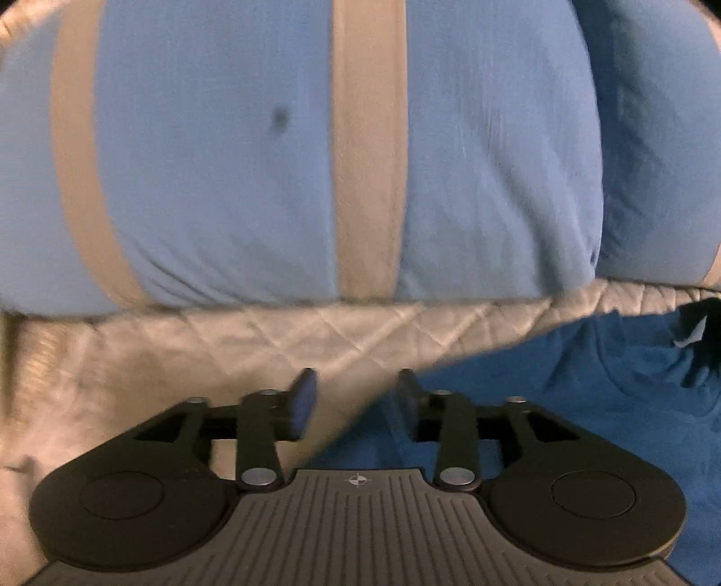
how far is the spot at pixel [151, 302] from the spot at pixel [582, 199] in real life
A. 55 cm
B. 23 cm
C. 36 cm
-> C. 36 cm
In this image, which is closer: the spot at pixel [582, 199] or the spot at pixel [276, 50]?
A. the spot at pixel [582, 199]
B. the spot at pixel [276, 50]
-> B. the spot at pixel [276, 50]
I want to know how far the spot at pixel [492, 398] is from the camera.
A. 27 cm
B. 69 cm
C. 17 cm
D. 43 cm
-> C. 17 cm
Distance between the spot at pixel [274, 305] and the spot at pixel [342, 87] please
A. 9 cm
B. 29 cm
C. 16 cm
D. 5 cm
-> C. 16 cm
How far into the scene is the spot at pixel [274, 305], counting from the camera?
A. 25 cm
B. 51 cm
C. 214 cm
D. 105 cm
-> A. 25 cm
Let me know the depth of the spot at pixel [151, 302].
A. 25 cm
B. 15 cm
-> A. 25 cm
